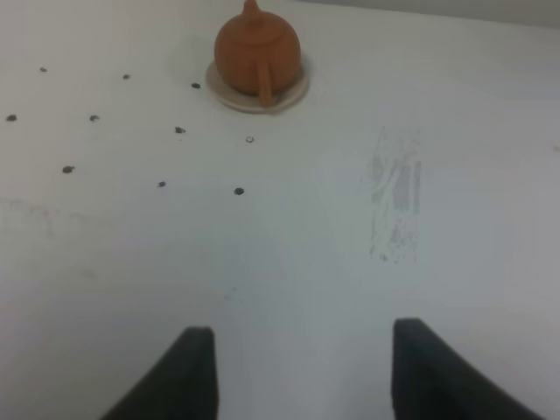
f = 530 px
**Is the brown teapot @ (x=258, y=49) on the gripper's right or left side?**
I'd say left.

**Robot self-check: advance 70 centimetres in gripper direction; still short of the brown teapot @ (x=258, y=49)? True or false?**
False.

